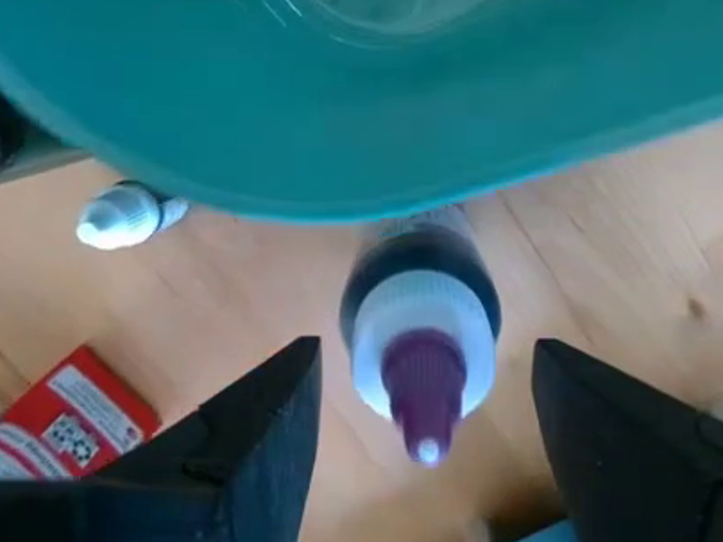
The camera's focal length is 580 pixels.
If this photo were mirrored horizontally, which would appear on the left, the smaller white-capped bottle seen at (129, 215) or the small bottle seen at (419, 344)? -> the small bottle
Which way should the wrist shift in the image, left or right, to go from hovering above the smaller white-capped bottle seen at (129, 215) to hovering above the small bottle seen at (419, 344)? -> right
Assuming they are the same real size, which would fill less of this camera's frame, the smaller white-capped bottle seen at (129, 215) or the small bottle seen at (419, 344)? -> the smaller white-capped bottle
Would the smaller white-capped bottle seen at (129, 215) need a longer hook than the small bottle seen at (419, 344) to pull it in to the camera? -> yes
